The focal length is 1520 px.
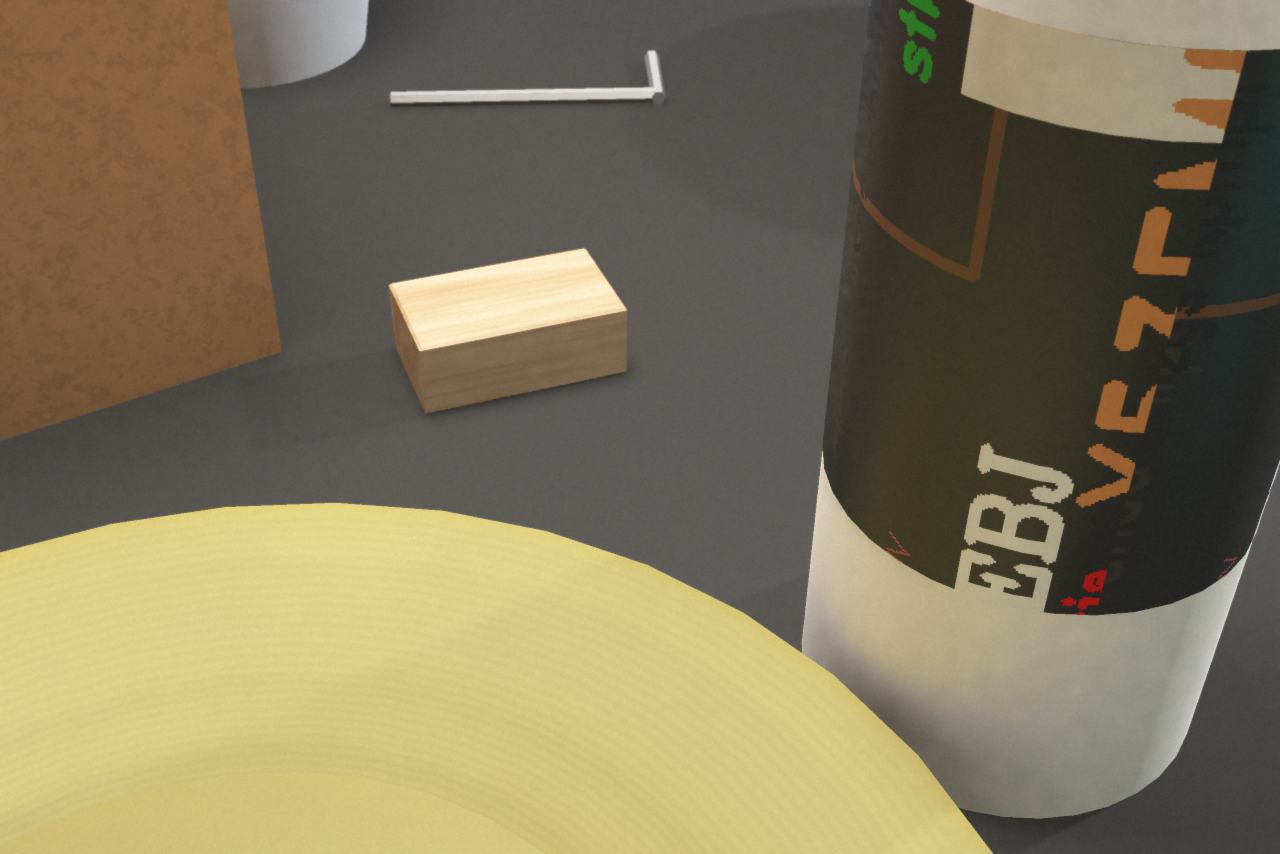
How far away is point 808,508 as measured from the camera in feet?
0.88

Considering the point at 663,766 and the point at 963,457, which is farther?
the point at 663,766

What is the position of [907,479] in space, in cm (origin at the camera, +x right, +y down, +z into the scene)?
(3.4, 0.7, 19.1)

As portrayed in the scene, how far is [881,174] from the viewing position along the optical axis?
0.18 meters

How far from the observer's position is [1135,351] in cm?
16.7

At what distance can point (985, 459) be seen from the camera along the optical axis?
18.1 centimetres

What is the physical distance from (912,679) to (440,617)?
2.76 inches

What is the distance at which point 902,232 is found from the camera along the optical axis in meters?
0.18

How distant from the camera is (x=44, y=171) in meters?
0.26

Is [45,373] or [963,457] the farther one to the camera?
[45,373]

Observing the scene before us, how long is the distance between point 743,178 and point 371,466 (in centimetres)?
13.3

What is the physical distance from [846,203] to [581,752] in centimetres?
18.3

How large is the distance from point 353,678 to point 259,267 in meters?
0.10

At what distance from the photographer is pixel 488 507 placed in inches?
10.55

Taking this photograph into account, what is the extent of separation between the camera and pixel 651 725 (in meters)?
0.21

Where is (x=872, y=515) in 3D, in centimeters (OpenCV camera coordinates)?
(3.0, 1.2, 20.0)

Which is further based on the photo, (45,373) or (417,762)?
(45,373)

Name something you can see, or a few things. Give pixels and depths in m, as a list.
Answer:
- hex key (541, 94): 0.394 m
